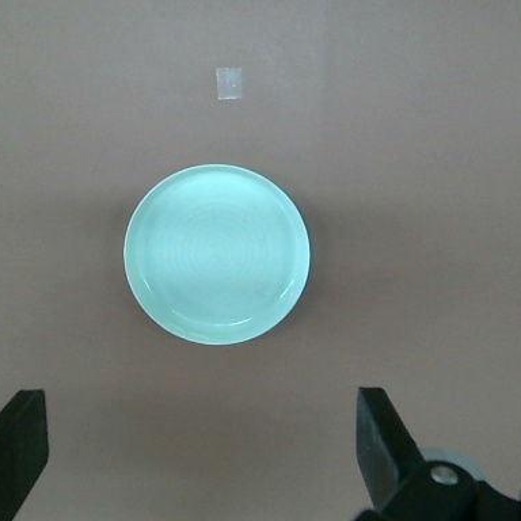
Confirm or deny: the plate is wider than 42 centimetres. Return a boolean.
False
